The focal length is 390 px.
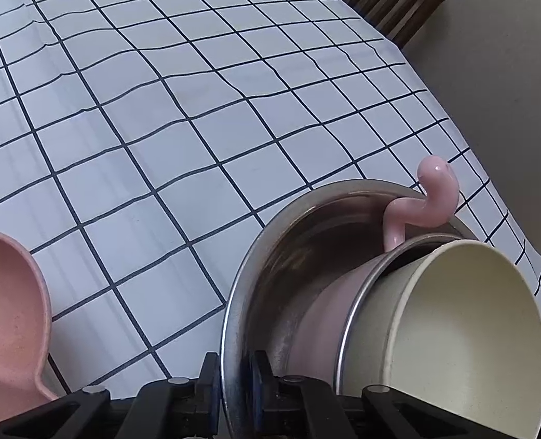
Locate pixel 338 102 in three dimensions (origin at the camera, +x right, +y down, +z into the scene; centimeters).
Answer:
(5.8, -9.8, 31.2)

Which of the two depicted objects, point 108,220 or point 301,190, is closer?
point 108,220

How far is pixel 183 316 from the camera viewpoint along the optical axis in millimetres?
191

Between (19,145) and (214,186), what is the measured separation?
0.126 meters

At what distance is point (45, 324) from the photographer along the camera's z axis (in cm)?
11.2

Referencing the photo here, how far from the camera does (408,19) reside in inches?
32.21

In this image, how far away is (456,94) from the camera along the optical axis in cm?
92.9

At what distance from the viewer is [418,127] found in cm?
34.1

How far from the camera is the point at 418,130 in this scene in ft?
1.109

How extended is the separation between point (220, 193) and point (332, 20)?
0.265 m

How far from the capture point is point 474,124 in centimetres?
92.4

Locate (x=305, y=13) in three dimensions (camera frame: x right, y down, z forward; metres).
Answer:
(0.040, -0.217, 0.366)

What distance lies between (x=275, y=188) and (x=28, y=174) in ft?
0.501

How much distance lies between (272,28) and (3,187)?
265 mm

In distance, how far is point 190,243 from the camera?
0.210 meters

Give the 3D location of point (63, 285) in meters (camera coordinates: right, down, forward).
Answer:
(-0.105, 0.031, 0.175)

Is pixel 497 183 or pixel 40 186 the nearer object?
pixel 40 186

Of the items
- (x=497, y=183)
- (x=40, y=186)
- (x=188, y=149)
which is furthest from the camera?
(x=497, y=183)

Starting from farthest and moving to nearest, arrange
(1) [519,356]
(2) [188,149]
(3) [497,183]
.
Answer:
(3) [497,183]
(2) [188,149]
(1) [519,356]

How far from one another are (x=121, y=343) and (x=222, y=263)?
7.1 centimetres

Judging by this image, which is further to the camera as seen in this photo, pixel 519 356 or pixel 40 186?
pixel 40 186

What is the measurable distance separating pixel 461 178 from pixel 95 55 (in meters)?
0.326

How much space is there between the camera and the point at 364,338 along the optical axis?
120 mm
